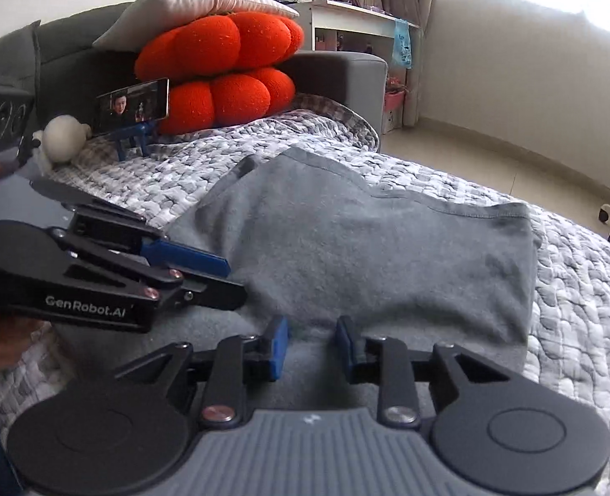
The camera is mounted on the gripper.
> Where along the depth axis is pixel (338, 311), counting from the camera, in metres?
0.170
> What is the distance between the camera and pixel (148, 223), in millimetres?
263
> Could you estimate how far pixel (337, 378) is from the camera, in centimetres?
13.9
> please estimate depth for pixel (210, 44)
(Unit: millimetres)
441
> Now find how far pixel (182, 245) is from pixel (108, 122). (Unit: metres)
0.439
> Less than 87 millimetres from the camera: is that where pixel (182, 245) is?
No
